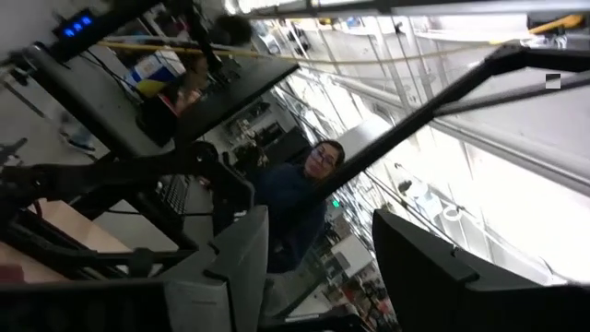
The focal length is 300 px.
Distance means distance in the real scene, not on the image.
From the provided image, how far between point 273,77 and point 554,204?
264.1cm

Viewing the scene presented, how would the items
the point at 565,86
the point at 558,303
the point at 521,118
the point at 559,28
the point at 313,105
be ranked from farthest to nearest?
the point at 313,105 > the point at 521,118 > the point at 559,28 > the point at 565,86 > the point at 558,303

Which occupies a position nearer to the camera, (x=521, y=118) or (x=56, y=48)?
(x=56, y=48)

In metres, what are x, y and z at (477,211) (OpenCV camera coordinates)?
(2.045, 0.484, 3.360)

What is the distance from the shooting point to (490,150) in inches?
99.83

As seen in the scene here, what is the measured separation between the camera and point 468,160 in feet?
9.854

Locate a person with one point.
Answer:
(309, 188)

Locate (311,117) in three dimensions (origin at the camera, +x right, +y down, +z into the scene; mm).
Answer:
(222, -848, 4944)

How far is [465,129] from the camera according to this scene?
280.2 cm

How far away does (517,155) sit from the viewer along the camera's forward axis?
2.318 m

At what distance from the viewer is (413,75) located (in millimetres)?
2913

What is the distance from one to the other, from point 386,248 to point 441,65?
287.9cm

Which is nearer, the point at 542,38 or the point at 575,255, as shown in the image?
the point at 542,38

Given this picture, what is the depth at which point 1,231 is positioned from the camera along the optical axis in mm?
505

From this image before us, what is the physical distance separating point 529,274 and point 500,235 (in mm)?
477

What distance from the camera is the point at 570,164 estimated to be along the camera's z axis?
2046 millimetres

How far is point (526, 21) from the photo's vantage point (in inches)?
64.17

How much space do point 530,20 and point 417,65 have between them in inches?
47.89
